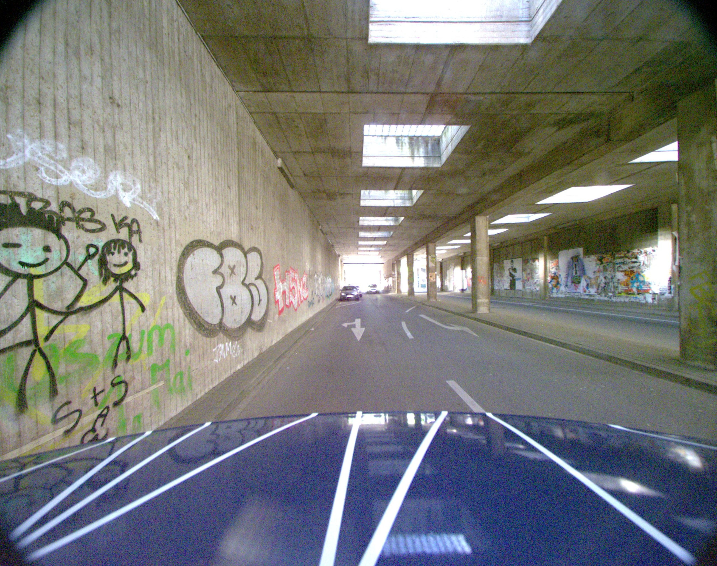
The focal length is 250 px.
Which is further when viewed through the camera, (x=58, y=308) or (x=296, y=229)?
(x=296, y=229)

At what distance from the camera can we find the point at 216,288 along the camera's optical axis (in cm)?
382

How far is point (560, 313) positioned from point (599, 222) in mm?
6002

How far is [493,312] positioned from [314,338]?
945 centimetres

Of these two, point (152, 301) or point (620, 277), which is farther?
point (620, 277)

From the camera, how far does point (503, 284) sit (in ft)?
75.9

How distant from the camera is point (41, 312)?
1.70m

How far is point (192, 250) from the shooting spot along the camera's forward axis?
10.7ft

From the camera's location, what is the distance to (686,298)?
378cm

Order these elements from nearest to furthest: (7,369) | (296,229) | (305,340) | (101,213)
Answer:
1. (7,369)
2. (101,213)
3. (305,340)
4. (296,229)

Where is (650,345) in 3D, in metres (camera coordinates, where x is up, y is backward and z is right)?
(-1.41, -6.01, 6.94)

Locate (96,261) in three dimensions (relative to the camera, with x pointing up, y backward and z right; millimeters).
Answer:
(198, -2064, -2158)

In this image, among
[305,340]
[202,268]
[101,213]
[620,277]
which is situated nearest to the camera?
[101,213]

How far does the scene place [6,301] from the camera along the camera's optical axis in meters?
1.54

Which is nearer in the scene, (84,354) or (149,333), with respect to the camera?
(84,354)

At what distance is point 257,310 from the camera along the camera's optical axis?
17.4ft

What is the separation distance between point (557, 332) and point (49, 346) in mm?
9464

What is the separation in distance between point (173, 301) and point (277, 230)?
4287 mm

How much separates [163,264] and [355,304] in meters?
17.0

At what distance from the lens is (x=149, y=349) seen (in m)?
2.58

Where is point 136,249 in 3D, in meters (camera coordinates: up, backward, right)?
(0.35, -2.45, -2.17)

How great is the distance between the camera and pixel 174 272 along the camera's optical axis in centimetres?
293

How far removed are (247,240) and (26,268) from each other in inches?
133
